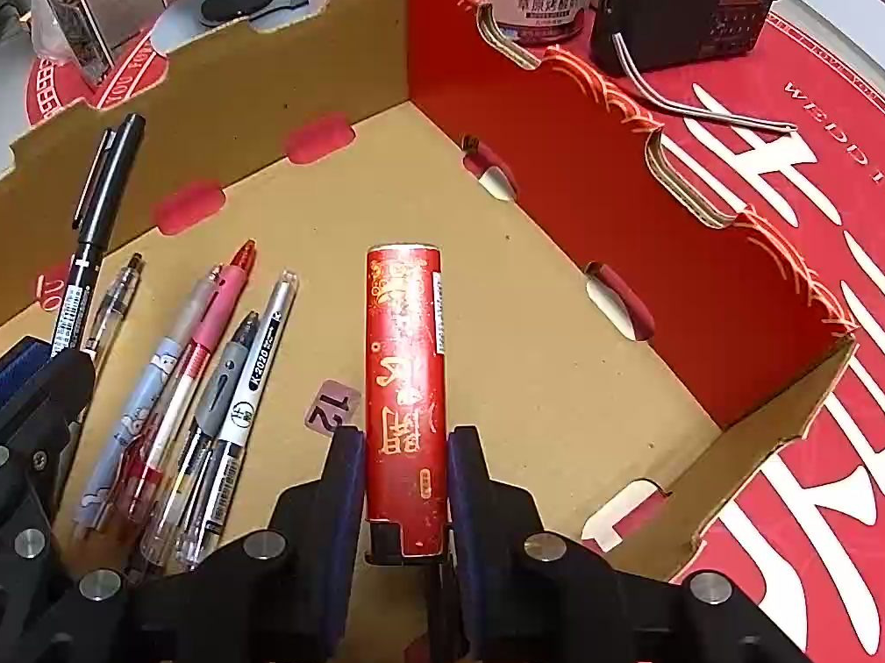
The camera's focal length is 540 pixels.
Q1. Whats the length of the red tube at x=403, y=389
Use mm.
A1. 76

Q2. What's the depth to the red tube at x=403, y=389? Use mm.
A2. 122

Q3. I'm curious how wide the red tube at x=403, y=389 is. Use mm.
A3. 19

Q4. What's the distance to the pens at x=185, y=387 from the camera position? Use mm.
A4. 203

